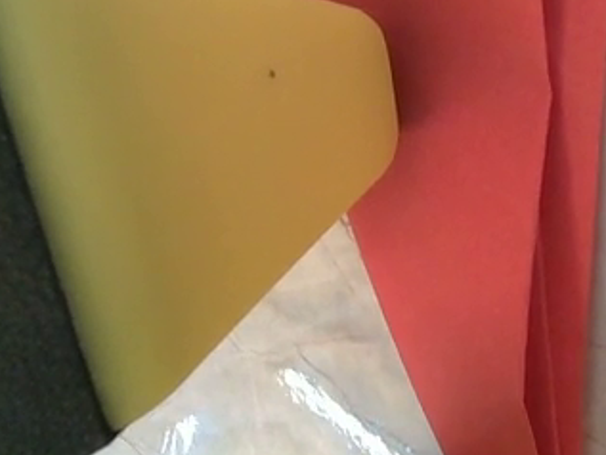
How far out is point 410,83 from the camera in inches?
3.15

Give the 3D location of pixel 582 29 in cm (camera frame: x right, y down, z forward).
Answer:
(2.6, -1.8, 6.7)

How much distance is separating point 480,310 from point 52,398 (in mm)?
45

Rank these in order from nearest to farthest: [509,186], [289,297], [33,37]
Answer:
[33,37] → [509,186] → [289,297]

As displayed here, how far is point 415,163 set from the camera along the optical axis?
82mm

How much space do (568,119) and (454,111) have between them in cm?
1.2

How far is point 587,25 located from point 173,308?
4.4 centimetres

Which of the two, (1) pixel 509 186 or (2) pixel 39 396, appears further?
(1) pixel 509 186

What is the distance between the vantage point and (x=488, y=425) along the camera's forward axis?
0.082 m

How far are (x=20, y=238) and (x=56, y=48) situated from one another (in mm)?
12

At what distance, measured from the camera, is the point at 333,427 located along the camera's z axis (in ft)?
0.344

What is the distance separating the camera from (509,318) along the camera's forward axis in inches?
3.03

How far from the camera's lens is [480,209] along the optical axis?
0.077 metres

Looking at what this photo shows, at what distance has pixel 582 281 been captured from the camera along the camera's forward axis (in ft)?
0.234

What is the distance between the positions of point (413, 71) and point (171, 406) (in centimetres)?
8.1

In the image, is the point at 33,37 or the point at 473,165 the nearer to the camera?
the point at 33,37

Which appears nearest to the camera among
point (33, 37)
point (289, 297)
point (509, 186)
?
point (33, 37)

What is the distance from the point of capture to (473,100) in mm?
75

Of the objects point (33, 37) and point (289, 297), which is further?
point (289, 297)

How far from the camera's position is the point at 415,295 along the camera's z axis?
3.39 inches

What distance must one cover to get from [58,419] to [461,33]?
0.165 ft

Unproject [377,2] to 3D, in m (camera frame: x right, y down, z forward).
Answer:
(0.008, -0.024, 0.081)

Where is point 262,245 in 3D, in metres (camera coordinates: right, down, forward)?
(-0.003, 0.002, 0.061)
